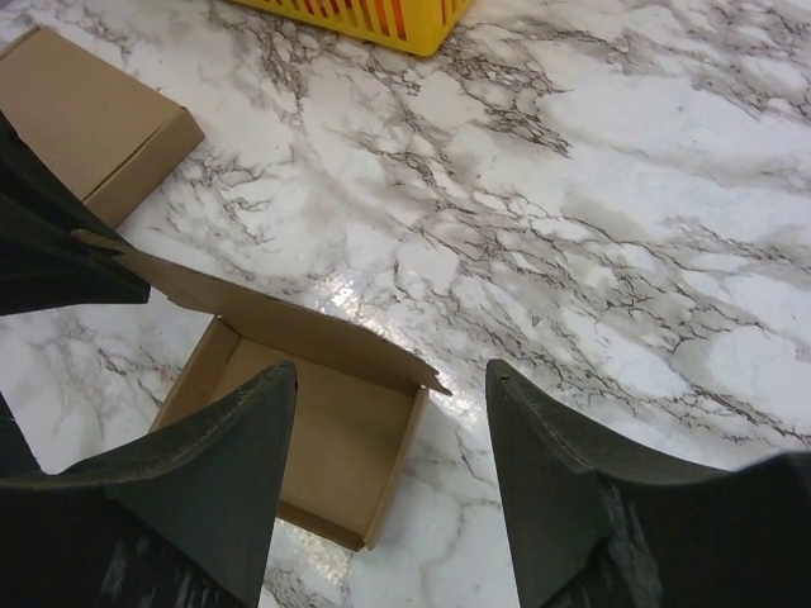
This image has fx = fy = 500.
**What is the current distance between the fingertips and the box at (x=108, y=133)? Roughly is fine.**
The Euclidean distance from the gripper fingertips to the box at (x=108, y=133) is 13 inches.

